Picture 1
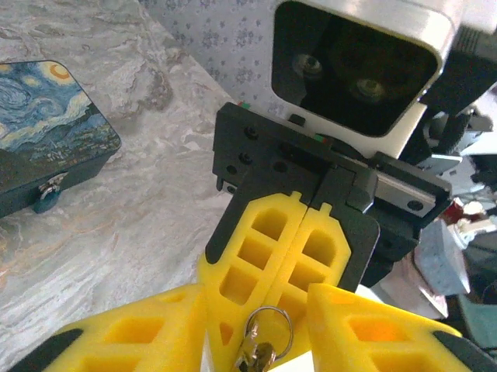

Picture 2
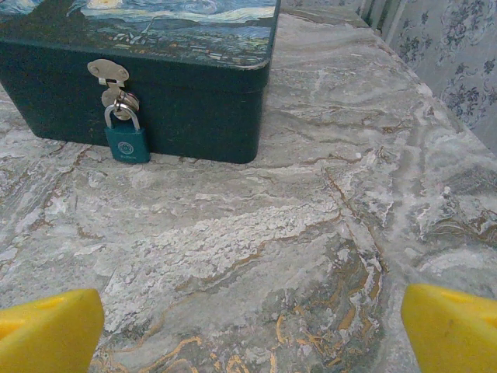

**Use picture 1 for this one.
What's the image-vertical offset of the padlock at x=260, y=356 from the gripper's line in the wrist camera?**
0.011 meters down

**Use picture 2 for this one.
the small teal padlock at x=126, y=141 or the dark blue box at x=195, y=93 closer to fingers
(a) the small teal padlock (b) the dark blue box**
(b)

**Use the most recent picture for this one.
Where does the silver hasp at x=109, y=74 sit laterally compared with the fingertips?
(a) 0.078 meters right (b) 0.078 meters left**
(b)

